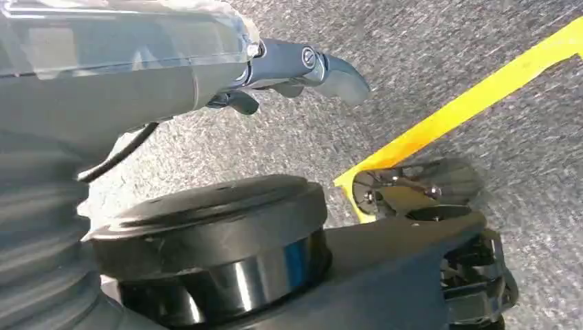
<question>Please report the distance between the lens and the surface at (432, 151). [centimeters] No need to be exact. Digits only.</question>
<answer>23</answer>
<question>Please report the distance between the lens and the surface at (255, 133). [centimeters] No need to be exact. Digits only.</question>
<answer>33</answer>
<question>Please report the distance between the lens and the surface at (350, 125). [centimeters] No need to be exact. Digits only.</question>
<answer>27</answer>
